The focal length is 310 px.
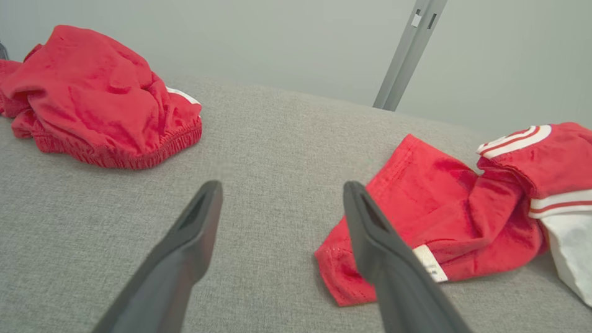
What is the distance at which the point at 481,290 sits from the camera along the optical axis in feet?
0.78

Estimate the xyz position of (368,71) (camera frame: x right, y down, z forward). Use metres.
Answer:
(0.188, -0.248, 0.804)

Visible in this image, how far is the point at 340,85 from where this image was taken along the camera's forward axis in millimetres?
821

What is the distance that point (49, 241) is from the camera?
0.595 ft

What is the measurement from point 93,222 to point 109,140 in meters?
0.06

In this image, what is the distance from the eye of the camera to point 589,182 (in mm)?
252

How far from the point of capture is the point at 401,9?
728 millimetres

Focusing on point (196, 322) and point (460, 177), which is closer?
point (196, 322)

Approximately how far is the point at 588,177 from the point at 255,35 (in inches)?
26.34

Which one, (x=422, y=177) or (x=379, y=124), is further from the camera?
(x=379, y=124)

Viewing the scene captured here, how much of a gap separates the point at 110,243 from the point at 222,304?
86 mm

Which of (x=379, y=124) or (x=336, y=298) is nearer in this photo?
(x=336, y=298)

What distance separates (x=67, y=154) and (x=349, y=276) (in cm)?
25.1

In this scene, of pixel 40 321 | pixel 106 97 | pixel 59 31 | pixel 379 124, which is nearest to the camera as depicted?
pixel 40 321

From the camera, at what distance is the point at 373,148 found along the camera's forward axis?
0.37 metres

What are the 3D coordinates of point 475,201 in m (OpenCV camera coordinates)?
(0.155, 0.030, 0.270)

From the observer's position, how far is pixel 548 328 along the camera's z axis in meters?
0.23

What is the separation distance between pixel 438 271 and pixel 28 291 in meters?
0.25

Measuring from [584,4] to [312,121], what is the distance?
85.1 centimetres

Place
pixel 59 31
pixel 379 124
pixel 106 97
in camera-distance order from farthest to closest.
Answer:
pixel 379 124
pixel 59 31
pixel 106 97

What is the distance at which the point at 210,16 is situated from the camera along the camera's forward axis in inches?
27.48

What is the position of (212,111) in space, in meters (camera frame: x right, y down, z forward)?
(-0.099, -0.066, 0.354)

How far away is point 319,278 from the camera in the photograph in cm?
21.1
